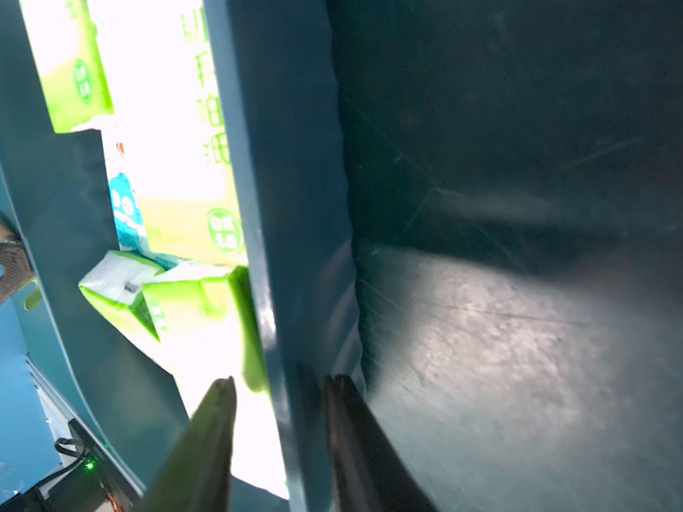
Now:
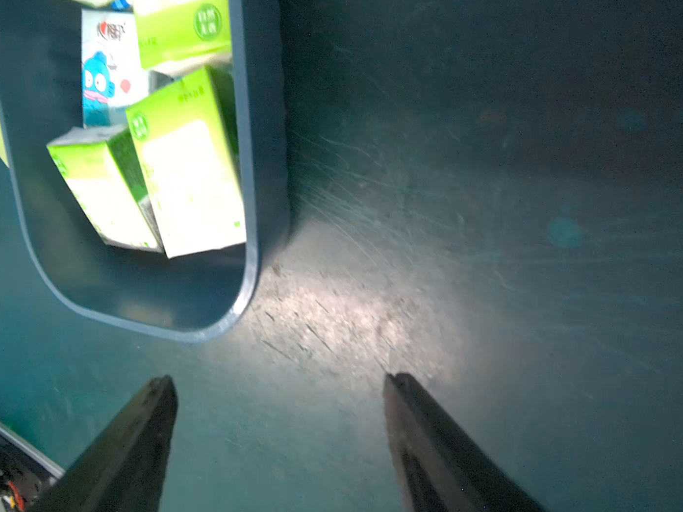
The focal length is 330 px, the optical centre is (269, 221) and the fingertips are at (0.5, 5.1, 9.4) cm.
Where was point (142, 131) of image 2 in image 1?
[161, 322]
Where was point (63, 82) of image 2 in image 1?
[98, 193]
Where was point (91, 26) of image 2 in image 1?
[111, 144]
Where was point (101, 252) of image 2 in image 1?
[158, 376]
